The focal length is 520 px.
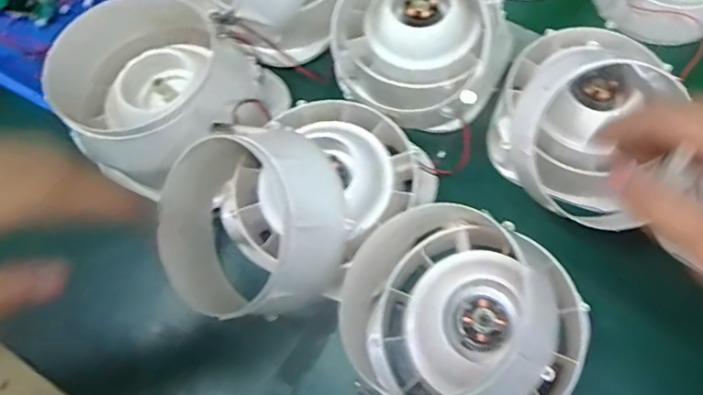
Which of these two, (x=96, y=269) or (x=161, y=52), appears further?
(x=161, y=52)

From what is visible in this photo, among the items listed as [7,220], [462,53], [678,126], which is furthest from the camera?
[462,53]

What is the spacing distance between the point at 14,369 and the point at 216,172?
1.03 m

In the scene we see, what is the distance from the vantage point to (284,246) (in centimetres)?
31.6

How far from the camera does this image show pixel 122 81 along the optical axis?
1.338 ft

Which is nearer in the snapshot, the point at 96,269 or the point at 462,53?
the point at 96,269

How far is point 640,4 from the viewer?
0.40 meters

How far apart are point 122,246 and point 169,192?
1.87 inches

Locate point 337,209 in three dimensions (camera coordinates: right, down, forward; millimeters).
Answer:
(-7, 7, 341)

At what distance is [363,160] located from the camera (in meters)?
0.36

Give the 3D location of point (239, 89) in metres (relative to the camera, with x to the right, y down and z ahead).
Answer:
(-0.081, -0.082, 0.409)

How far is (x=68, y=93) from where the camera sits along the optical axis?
42.6 cm

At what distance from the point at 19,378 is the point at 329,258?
1.07m

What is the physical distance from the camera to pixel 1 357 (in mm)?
1177

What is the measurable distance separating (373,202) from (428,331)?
9.2cm

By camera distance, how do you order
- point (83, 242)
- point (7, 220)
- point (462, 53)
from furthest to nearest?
1. point (462, 53)
2. point (83, 242)
3. point (7, 220)

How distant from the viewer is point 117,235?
34.0 centimetres

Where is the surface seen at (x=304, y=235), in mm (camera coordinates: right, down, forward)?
(-25, 22, 321)

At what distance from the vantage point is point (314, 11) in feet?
1.42

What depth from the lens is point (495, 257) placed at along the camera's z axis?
0.34 m

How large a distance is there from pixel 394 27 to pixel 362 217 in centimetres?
15.5

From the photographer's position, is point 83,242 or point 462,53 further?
point 462,53

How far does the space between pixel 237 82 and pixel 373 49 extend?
0.350ft
